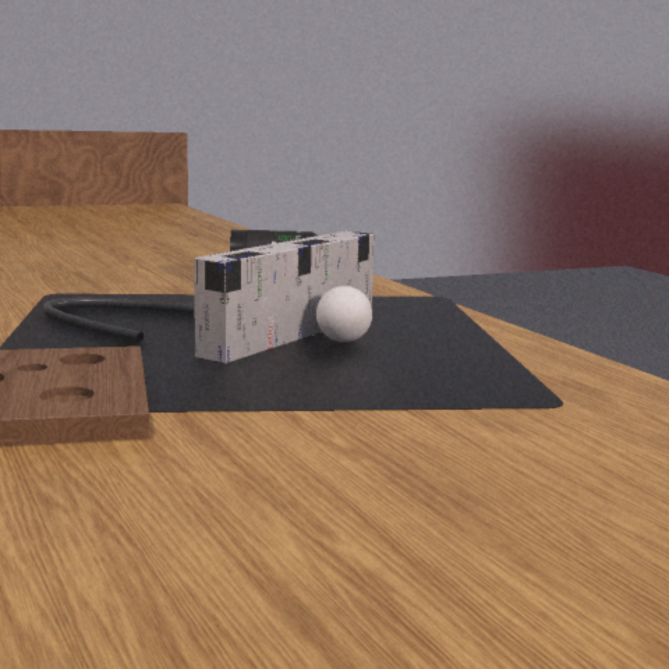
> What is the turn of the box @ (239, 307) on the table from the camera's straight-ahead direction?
33°
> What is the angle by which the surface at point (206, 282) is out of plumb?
0°
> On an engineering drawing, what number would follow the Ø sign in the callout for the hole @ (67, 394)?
3 centimeters
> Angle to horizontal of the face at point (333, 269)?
90°
